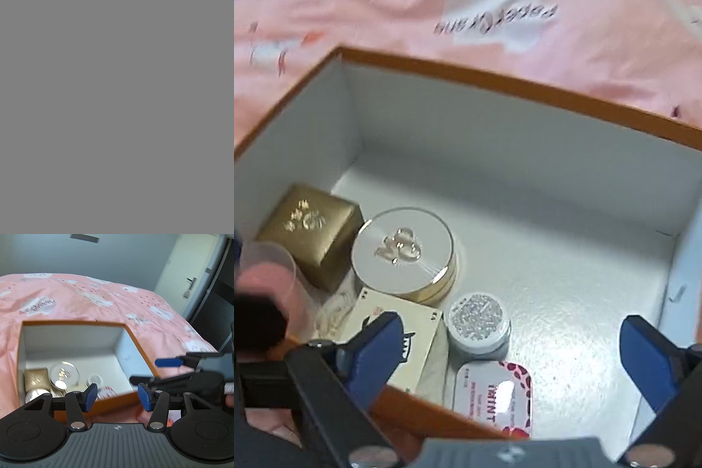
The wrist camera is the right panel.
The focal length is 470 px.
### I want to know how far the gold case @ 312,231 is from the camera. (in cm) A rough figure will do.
32 cm or so.

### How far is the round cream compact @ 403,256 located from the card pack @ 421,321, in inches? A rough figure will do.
approx 2 in

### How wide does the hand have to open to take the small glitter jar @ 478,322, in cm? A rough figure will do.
4 cm wide.

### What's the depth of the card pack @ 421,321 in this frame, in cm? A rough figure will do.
Roughly 29 cm.

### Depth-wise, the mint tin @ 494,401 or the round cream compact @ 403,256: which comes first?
Looks like the mint tin.

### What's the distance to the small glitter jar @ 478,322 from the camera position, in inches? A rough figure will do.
12 in, roughly.

